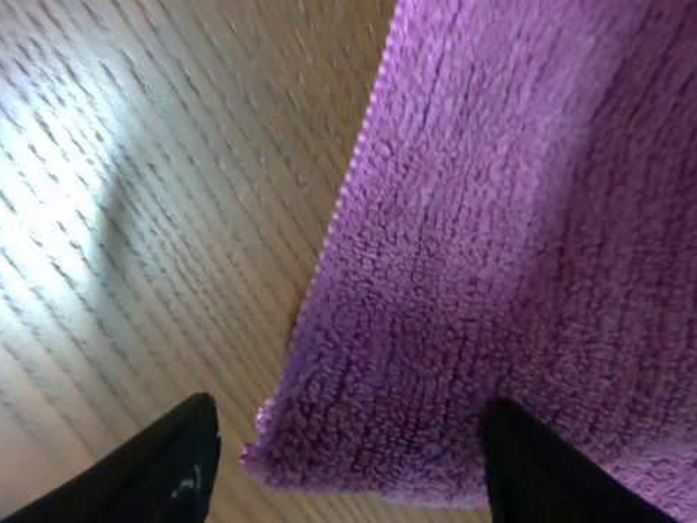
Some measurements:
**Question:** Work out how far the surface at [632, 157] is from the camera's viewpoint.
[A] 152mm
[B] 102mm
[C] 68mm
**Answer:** [B]

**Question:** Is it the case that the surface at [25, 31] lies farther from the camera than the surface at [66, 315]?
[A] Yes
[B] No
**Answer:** [B]

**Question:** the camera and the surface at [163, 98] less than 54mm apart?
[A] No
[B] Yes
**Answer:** [A]

